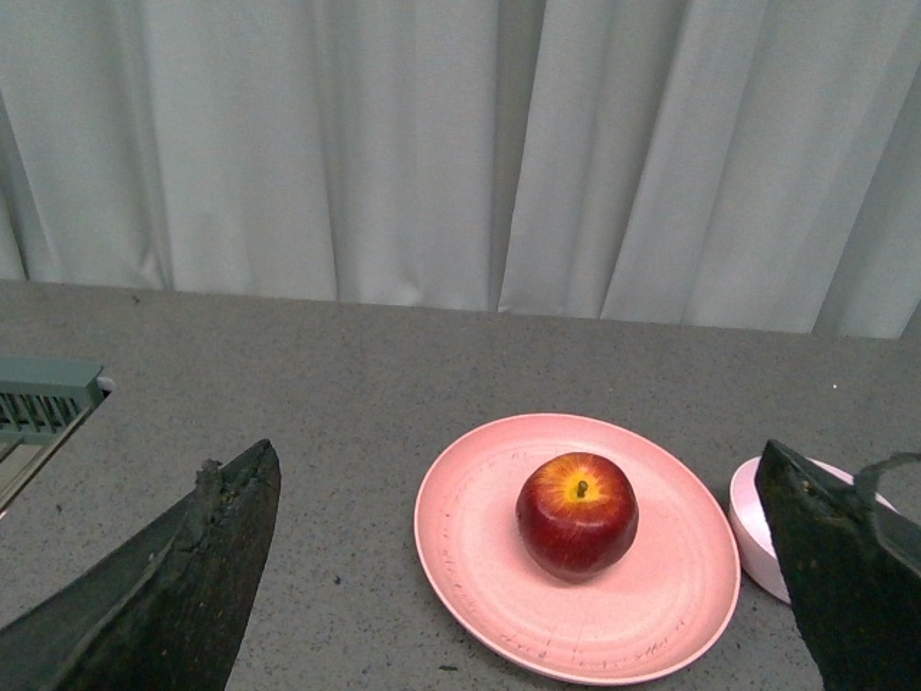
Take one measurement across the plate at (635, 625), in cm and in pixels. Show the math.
Physical size ~ 22.2 cm
Edges: (420, 490), (733, 608)
Size in pixels = sqrt((733 - 420)**2 + (608 - 490)**2) = 335 px
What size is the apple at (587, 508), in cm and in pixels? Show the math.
Physical size ~ 8.0 cm
Edges: (527, 548), (628, 481)
Size in pixels = sqrt((628 - 527)**2 + (548 - 481)**2) = 121 px
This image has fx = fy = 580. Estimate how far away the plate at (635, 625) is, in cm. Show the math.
Distance from the camera = focal length * physical size / size in pixels = 580 * 22.2 / 335 = 38.4 cm
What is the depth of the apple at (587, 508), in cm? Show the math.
Distance from the camera = focal length * physical size / size in pixels = 580 * 8.0 / 121 = 38.3 cm
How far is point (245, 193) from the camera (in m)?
0.65
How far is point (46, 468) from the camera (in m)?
0.47
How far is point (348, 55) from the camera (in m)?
0.57
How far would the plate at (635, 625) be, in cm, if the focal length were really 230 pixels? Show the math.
Distance from the camera = focal length * physical size / size in pixels = 230 * 22.2 / 335 = 15.2 cm
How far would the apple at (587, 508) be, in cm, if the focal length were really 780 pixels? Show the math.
Distance from the camera = focal length * physical size / size in pixels = 780 * 8.0 / 121 = 51.6 cm
